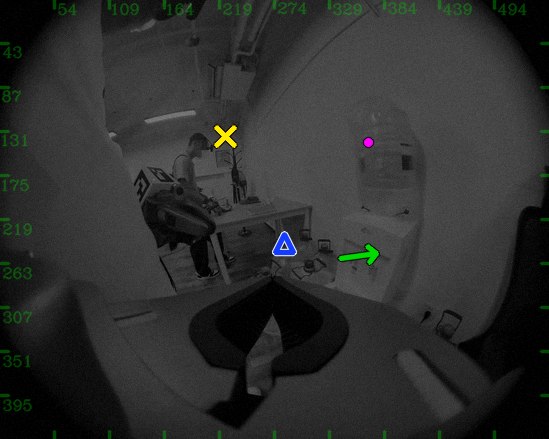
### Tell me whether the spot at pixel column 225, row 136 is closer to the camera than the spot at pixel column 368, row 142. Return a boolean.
False

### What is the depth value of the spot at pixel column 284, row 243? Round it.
109 centimeters.

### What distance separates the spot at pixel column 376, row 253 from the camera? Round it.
44 centimeters.

